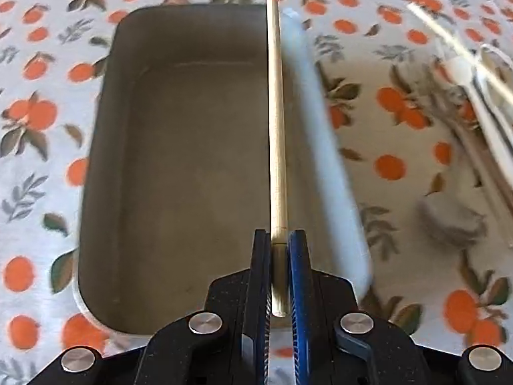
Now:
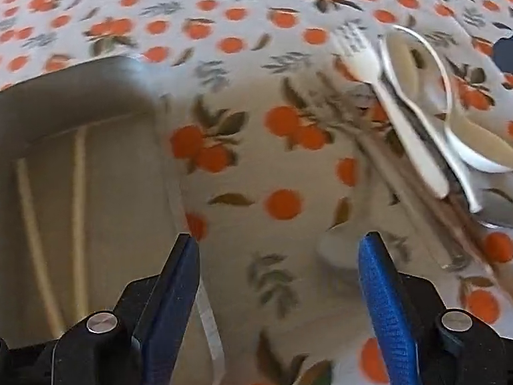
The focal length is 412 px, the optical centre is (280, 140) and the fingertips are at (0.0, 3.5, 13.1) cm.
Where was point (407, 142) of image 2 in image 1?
[490, 139]
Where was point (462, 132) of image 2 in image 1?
out of view
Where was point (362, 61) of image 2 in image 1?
[457, 66]
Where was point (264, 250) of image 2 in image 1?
[372, 202]
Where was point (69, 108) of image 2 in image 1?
[201, 43]
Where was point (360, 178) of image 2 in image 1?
[453, 160]
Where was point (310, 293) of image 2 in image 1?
[407, 245]
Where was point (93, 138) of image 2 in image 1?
[216, 75]
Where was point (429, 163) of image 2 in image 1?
[507, 161]
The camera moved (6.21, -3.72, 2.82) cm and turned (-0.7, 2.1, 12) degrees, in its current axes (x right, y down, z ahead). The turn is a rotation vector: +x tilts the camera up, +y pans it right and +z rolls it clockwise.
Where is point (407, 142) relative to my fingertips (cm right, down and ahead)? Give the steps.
Match in image 1: (490, 139)
Lens distortion: too large to triangulate
Estimated depth ≈ 25.7 cm
Right of the camera ≈ 8.1 cm
Down from the camera ≈ 0.1 cm
From the fingertips = (right, down, depth) − fingertips = (8.1, 0.1, 25.7) − (0.0, 3.5, 13.1) = (8.1, -3.4, 12.6) cm
Would closing now pinch that exact spot? no
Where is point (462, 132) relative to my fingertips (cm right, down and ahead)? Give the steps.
Match in image 1: out of view, so can't triangulate
Estimated depth ≈ 26.0 cm
Right of the camera ≈ 12.3 cm
Down from the camera ≈ -0.5 cm
From the fingertips = (right, down, depth) − fingertips = (12.3, -0.5, 26.0) − (0.0, 3.5, 13.1) = (12.3, -4.0, 12.9) cm
Would closing now pinch that exact spot? no
